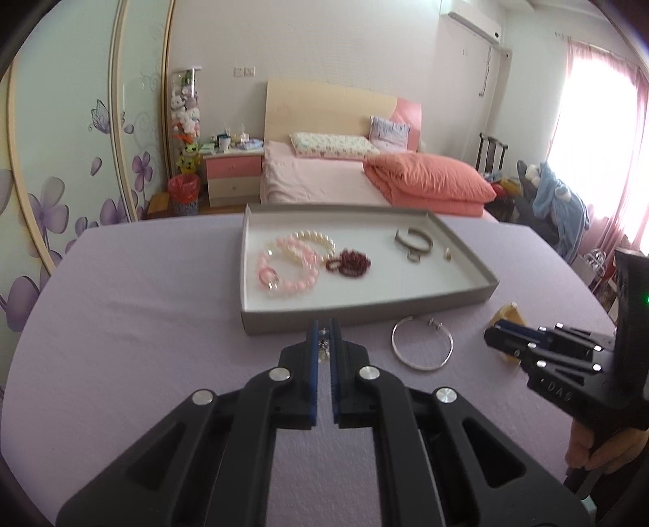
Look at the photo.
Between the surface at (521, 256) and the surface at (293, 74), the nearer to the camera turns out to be the surface at (521, 256).
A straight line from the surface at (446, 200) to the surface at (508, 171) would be 1.84 m long.
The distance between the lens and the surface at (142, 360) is 0.18 m.
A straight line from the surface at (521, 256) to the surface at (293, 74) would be 2.09 m long.
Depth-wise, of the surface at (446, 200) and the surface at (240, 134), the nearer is the surface at (446, 200).
